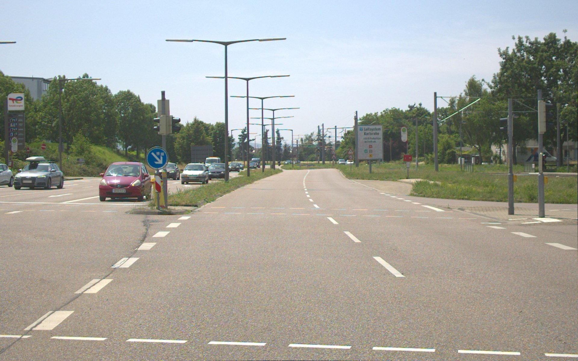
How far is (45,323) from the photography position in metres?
9.74

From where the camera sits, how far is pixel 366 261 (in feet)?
52.0

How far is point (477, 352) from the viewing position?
8.40 metres

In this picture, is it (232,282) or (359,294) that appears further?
(232,282)

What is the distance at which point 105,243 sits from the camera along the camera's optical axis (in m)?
19.2

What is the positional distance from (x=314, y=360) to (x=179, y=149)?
22.8 metres

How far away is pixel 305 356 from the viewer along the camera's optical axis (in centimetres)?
805

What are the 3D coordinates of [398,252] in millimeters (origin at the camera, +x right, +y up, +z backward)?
(1900, -1284, -17588)

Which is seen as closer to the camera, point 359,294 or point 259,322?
point 259,322

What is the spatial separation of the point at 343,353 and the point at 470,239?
12454 mm

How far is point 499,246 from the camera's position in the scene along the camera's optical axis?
18.9m

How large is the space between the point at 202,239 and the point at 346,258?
4.46 meters

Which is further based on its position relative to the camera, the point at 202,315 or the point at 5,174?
the point at 5,174

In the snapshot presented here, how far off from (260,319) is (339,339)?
1.34m

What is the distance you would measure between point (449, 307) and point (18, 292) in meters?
4.96

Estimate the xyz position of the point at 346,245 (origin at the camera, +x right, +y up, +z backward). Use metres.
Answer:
(1.11, -1.26, -19.08)

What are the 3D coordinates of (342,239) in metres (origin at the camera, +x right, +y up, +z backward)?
(1.09, -1.21, -20.23)

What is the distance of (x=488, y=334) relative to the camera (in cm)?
921

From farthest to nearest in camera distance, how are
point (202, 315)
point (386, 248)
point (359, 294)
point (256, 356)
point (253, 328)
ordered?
point (386, 248), point (359, 294), point (202, 315), point (253, 328), point (256, 356)

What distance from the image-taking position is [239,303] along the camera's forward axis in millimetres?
11135

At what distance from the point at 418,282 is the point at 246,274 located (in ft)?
7.73

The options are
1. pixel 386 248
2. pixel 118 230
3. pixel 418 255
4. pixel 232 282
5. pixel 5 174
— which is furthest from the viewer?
pixel 5 174

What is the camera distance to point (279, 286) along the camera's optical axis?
41.3 feet
